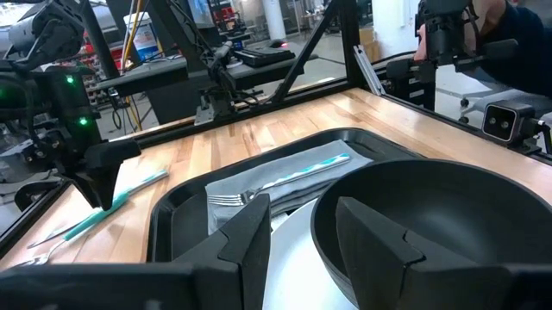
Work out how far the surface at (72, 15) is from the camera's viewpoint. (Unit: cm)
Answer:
Approximately 38.1 centimetres.
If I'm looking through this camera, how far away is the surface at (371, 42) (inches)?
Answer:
Approximately 136.4 inches.
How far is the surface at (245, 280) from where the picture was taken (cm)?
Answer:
Approximately 6.2 centimetres.
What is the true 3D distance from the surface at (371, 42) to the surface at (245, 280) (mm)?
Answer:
Approximately 3882 millimetres.
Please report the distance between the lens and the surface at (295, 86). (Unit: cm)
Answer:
Approximately 84.6 centimetres.
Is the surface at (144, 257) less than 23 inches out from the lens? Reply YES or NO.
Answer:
YES.
